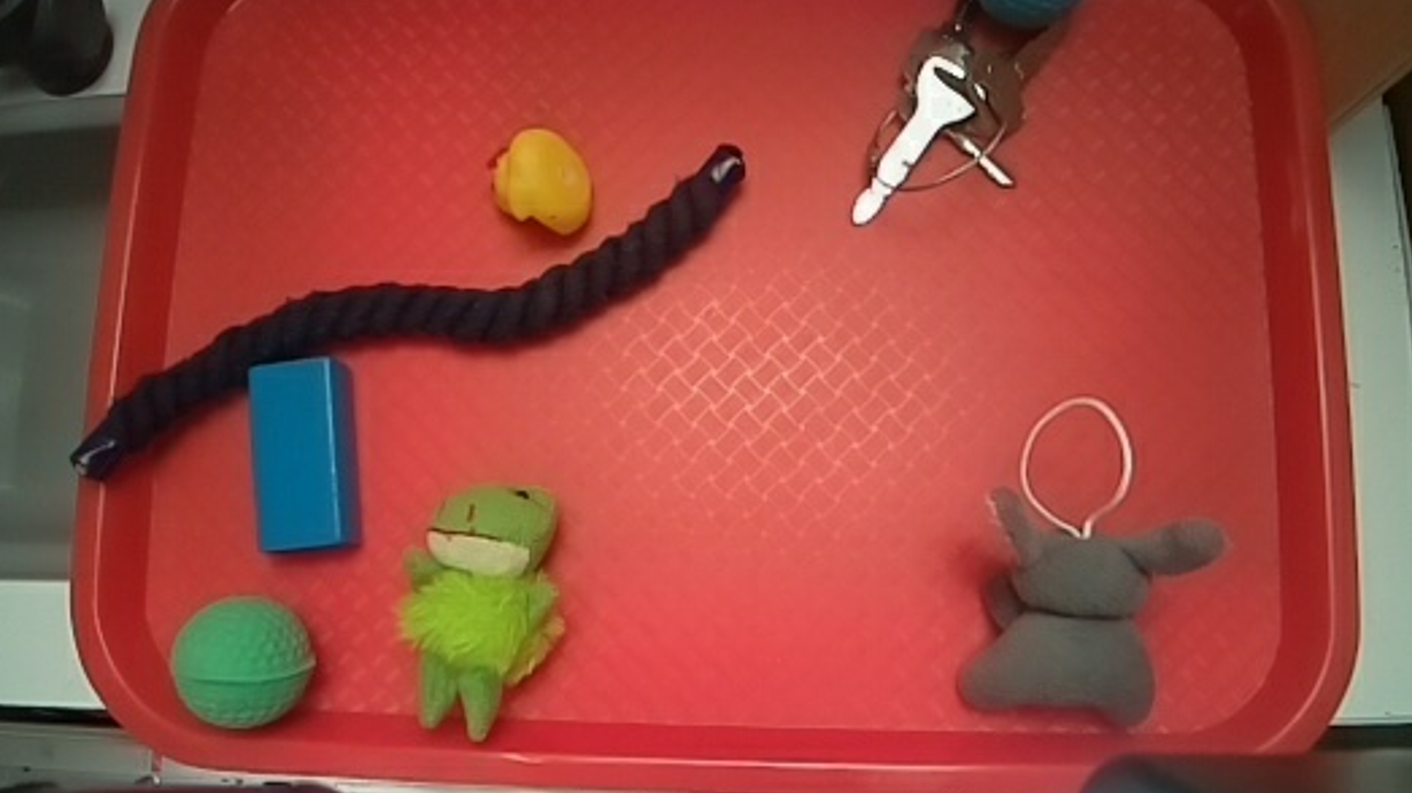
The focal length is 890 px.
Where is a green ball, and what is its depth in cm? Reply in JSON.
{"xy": [241, 659], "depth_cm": 26.4}
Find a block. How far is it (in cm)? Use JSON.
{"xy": [309, 457], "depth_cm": 28.4}
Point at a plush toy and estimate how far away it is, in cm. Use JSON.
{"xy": [487, 602], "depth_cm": 26.6}
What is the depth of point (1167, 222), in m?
0.296
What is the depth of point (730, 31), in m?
0.308
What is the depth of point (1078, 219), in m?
0.297
